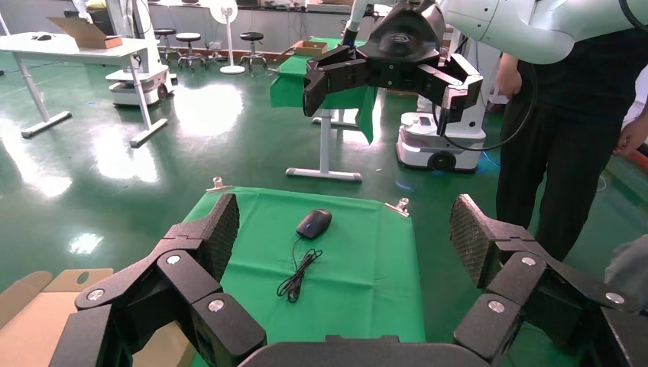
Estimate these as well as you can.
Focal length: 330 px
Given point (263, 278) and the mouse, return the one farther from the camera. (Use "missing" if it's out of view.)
the mouse
